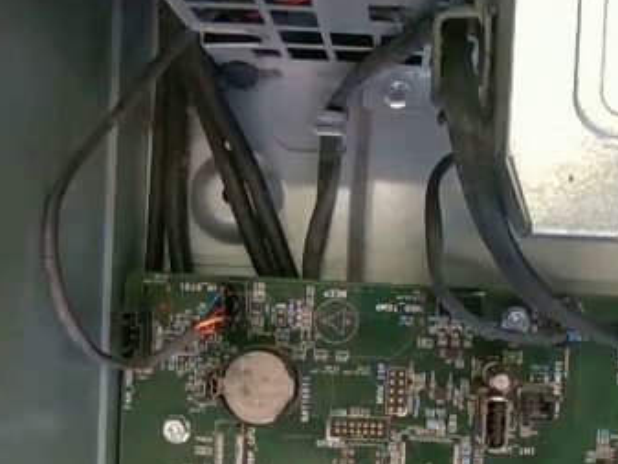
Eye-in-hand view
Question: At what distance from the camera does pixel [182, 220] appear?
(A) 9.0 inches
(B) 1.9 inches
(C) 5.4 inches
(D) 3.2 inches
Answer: A

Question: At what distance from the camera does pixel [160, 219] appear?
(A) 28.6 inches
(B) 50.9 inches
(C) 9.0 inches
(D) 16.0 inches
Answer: C

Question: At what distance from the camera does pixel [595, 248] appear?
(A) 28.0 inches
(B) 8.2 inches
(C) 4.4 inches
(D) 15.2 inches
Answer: B

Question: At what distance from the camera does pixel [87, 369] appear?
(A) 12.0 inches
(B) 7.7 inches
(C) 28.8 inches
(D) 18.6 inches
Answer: B

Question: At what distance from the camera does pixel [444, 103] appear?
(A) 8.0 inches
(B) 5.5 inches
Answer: B

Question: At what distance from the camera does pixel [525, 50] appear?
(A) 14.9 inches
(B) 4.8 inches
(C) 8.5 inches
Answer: B

